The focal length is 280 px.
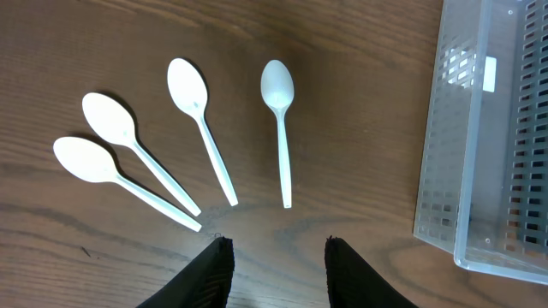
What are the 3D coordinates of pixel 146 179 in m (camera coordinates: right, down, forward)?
(-0.139, 0.027, 0.297)

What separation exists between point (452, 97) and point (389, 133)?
0.240 feet

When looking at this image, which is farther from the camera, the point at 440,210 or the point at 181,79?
the point at 181,79

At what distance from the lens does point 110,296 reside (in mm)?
282

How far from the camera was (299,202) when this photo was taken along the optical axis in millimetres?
308

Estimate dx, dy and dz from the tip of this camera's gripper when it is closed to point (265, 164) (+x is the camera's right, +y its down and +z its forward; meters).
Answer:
(-0.011, -0.022, 0.214)

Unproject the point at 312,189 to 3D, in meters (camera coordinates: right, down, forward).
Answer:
(0.040, 0.039, 0.311)

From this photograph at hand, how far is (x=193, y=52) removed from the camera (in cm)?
31.6

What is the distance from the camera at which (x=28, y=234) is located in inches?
11.07

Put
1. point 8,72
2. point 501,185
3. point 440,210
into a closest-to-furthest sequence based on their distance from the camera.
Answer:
point 440,210 < point 8,72 < point 501,185

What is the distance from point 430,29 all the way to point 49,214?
0.48 meters

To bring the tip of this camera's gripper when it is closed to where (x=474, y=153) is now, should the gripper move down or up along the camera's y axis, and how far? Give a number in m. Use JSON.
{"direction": "up", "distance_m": 0.034}

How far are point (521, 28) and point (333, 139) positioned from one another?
284mm

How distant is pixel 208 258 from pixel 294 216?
237mm

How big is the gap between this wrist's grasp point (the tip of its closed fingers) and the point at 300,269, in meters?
0.23

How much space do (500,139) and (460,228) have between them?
17.4cm

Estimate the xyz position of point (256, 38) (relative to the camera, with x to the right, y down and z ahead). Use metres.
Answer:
(-0.023, -0.135, 0.324)

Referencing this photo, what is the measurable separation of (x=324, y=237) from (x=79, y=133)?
0.947ft

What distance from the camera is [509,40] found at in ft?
1.15

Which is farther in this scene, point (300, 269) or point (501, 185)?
point (501, 185)

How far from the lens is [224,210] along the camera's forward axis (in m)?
0.30

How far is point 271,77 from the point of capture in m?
0.32

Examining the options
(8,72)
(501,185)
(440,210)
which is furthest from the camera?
(501,185)

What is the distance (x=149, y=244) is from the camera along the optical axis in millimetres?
290

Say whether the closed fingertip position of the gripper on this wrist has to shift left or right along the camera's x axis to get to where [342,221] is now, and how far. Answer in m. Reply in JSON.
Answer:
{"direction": "right", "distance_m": 0.074}

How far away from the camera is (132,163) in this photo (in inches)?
11.70
